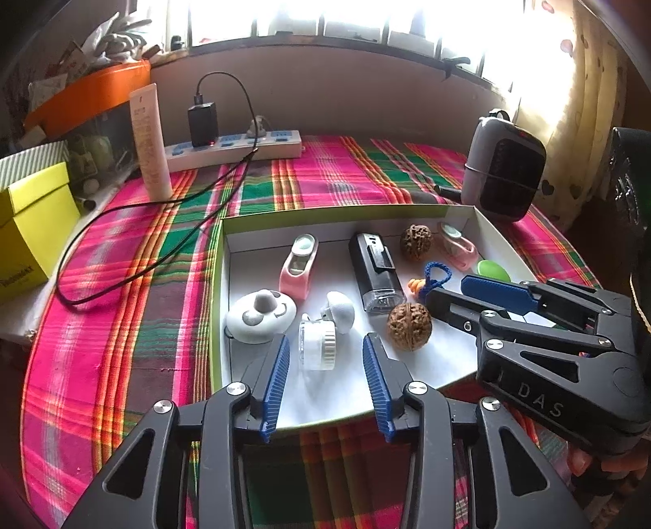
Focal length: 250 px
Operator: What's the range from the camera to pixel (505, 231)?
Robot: 0.263 metres
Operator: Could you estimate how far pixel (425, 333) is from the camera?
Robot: 0.137 metres
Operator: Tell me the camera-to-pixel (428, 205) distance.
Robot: 0.207 metres
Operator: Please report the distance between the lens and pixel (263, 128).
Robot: 0.359 metres
